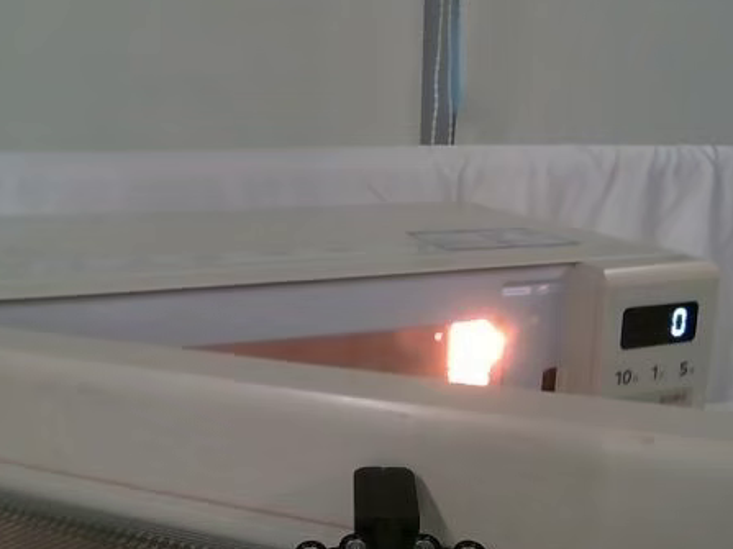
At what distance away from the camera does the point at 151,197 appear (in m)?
0.58

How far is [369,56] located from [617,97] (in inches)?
16.05

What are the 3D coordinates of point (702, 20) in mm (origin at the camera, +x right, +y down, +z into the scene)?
(524, -398, 1014)

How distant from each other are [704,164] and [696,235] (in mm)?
87

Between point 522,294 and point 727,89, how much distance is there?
932 mm

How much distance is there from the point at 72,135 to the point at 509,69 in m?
0.59

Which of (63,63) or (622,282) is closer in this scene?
(622,282)

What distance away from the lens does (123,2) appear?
2.416ft

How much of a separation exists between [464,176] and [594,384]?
0.37 metres

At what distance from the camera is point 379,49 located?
857mm

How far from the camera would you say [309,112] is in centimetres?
83.8

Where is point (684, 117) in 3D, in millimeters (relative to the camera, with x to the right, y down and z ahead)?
(510, -253, 1048)

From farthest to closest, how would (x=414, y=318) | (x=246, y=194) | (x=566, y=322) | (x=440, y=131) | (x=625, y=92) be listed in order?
(x=625, y=92), (x=440, y=131), (x=246, y=194), (x=566, y=322), (x=414, y=318)

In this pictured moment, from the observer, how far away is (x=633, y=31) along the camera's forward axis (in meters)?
0.98

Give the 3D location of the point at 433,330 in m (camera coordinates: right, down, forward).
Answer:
(0.033, 0.028, 0.329)

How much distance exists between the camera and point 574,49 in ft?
3.14

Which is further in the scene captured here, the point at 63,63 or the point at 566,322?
the point at 63,63

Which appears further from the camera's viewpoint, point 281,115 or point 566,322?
point 281,115

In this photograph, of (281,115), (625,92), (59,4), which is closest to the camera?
(59,4)

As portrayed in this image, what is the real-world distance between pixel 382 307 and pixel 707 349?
0.20 metres

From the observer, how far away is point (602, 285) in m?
0.34

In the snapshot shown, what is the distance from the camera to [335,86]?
0.84 metres

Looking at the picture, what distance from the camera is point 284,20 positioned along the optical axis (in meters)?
0.81
